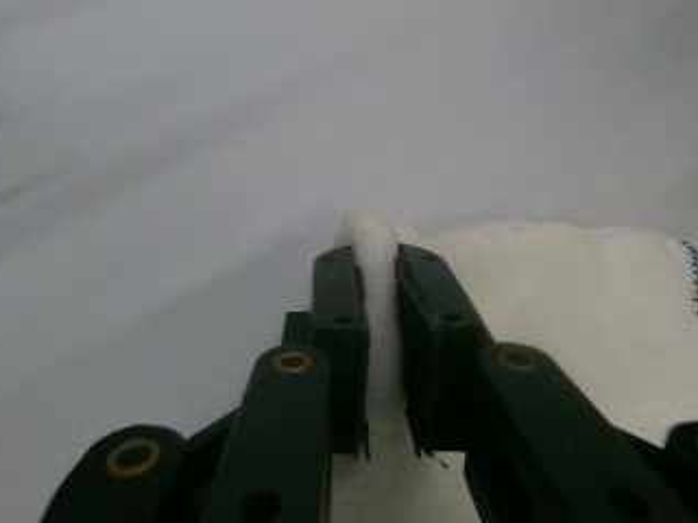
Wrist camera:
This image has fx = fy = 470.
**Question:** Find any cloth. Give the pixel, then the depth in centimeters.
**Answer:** (607, 317), 10.1 centimeters

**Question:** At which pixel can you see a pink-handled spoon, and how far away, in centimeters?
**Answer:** I don't see a pink-handled spoon.

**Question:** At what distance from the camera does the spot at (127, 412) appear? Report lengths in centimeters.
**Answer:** Depth: 9.3 centimeters.

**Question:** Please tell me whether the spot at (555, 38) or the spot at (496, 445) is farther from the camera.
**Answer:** It's the spot at (555, 38).

